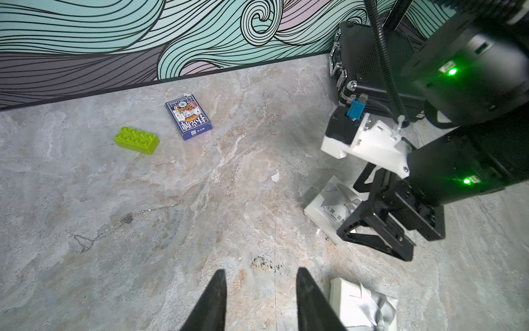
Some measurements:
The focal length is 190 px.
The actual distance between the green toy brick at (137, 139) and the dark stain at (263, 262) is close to 29.2 cm.
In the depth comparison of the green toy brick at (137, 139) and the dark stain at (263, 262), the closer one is the dark stain.
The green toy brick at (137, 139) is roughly 3.6 cm across.
